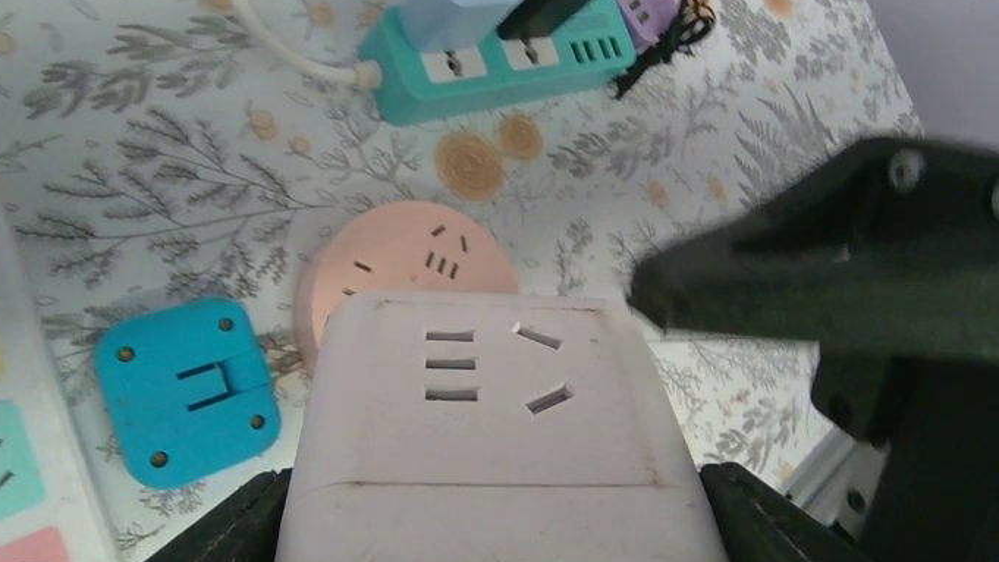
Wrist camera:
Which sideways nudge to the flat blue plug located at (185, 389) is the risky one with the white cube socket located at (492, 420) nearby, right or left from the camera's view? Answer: right
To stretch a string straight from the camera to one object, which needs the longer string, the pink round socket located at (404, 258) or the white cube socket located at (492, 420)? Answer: the pink round socket
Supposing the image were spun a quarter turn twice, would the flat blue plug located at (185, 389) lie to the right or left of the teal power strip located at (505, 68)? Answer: right
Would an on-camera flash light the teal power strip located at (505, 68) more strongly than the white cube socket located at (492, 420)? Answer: no
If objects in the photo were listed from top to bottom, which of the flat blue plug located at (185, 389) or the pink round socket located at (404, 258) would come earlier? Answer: the pink round socket
